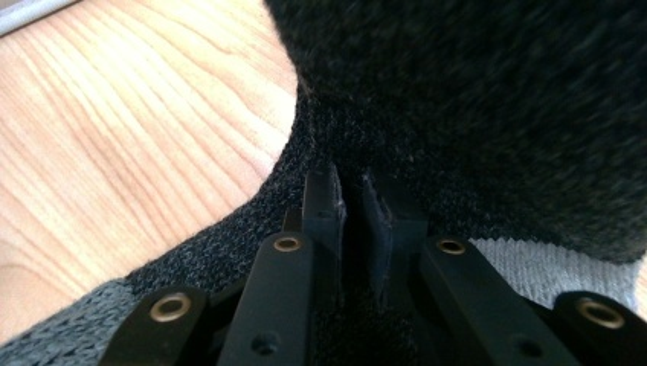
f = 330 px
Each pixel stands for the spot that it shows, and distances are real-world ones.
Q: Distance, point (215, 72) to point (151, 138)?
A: Around 46 mm.
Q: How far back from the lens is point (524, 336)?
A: Around 48 mm.
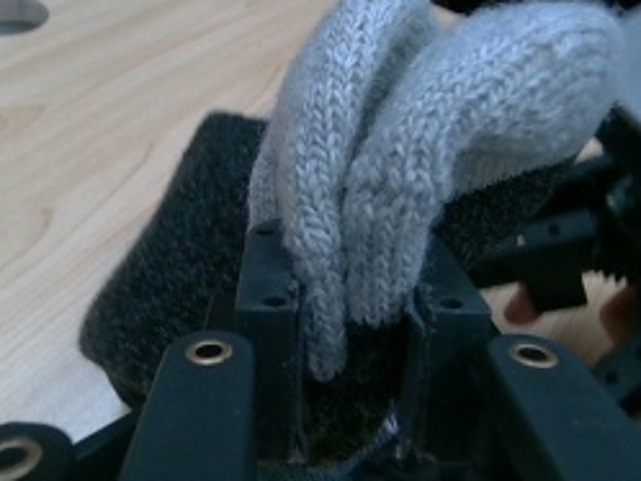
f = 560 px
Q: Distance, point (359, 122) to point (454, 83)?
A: Around 16 mm.
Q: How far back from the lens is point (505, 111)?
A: Around 84 mm.
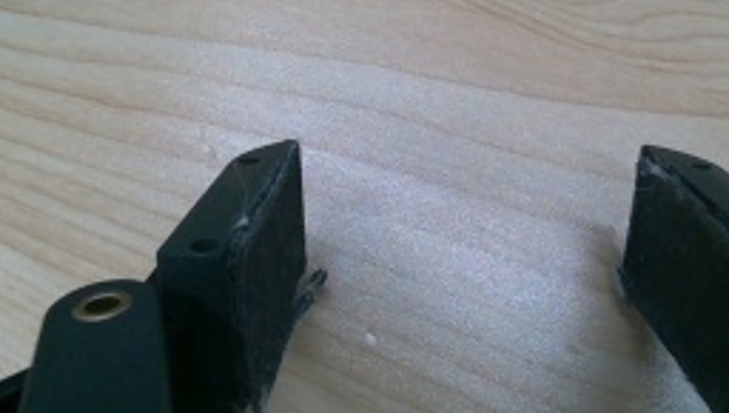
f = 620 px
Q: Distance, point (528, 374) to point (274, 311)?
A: Around 46 mm.
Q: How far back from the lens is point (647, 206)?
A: Around 85 mm.
